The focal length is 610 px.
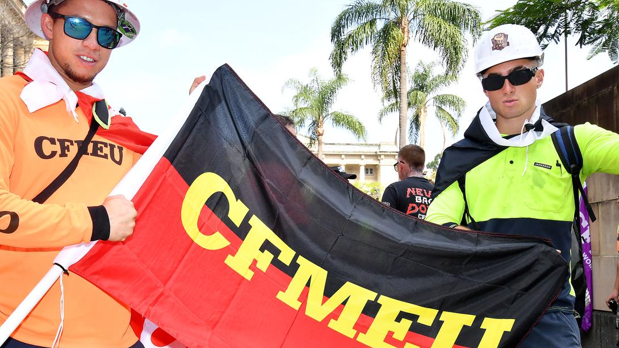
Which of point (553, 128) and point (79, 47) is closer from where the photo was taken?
point (79, 47)

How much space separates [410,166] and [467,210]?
4.51 meters

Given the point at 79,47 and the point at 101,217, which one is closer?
the point at 101,217

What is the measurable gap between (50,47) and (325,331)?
183 cm

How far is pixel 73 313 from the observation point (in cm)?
247

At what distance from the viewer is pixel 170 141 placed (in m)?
2.74

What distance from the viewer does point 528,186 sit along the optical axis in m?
3.18

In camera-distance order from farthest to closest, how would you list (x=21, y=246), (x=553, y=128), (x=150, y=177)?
1. (x=553, y=128)
2. (x=150, y=177)
3. (x=21, y=246)

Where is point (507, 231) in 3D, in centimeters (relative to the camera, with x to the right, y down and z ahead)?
(104, 30, 323)

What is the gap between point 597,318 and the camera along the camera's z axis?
9308 mm

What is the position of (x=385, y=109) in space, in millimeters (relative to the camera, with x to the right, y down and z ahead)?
(4864, -4157, 39450)

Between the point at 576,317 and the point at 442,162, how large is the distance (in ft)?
3.56

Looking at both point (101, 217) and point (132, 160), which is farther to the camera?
point (132, 160)

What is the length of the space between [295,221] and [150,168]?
28.6 inches

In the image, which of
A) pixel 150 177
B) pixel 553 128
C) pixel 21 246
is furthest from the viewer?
pixel 553 128

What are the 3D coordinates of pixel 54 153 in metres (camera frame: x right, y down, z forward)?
(-1.05, -0.08, 2.50)

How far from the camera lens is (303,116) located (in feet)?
144

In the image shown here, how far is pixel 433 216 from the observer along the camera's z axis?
3402 millimetres

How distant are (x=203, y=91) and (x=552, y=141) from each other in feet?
5.96

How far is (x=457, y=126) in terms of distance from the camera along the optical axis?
41.3m

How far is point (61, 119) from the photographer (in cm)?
261

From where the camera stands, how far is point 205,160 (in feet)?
9.30

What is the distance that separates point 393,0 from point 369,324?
26.8 m
